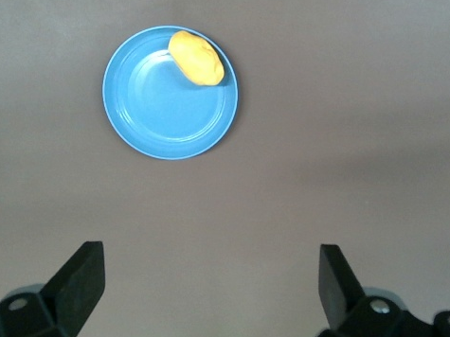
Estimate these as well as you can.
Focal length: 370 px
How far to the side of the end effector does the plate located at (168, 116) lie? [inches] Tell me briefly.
Probably 3.7 inches left.

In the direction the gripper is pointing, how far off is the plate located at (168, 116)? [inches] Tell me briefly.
15.8 inches.

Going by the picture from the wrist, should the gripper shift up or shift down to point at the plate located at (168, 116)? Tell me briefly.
Needs to go up.

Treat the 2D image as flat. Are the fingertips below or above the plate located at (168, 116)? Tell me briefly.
The fingertips appear below the plate located at (168, 116) in the 2D image.

